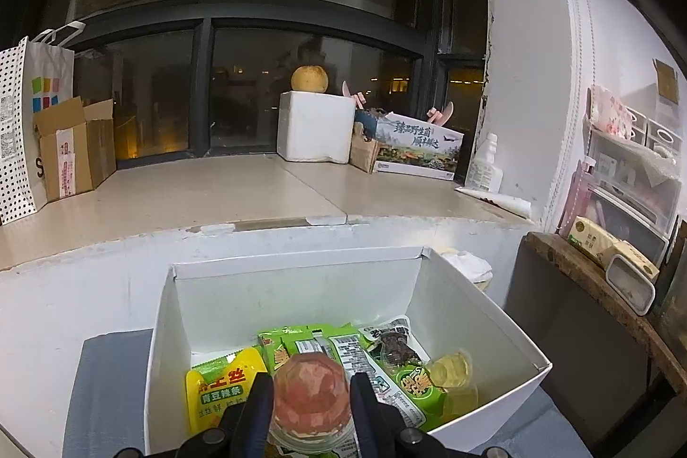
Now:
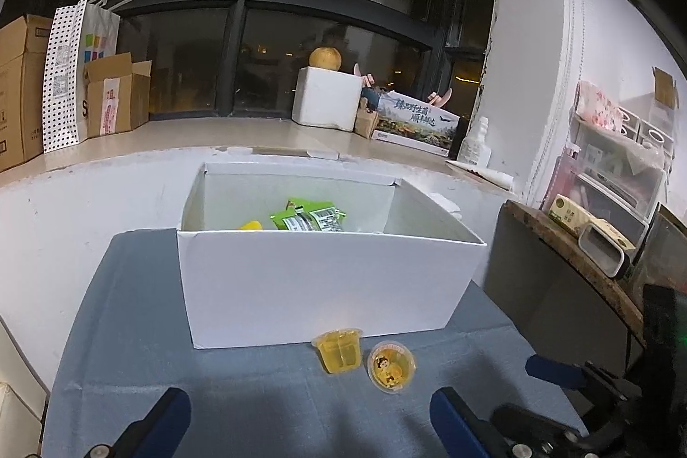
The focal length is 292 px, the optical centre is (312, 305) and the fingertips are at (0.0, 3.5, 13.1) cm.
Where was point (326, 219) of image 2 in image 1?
[347, 346]
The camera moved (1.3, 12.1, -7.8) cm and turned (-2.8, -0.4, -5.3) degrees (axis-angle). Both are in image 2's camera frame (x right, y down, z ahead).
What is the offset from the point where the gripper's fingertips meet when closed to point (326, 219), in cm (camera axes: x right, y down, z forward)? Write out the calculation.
Match in image 1: (347, 346)
Lens distortion: small
With the camera's turn undone = (347, 346) rotated by (2.8, 0.4, 5.3) degrees = (346, 335)
Disparity in y = 335 - 219 = 116 px
Pixels from centre = 335 - 305 = 30 px
Depth = (focal length · move down - pixels from centre · move ahead) / disparity = (292 · 12.1 - 30 · (-7.8)) / 116 = (3533.2 - (-234)) / 116 = 3767.2 / 116 = 32.5 cm
Right of the camera ≈ 1.6 cm
Down from the camera ≈ -9.8 cm
Offset = (right, down, depth) - fingertips = (1.6, -9.8, 32.5) - (0.0, 3.5, 13.1) = (1.6, -13.3, 19.4) cm
Between the fingers? no
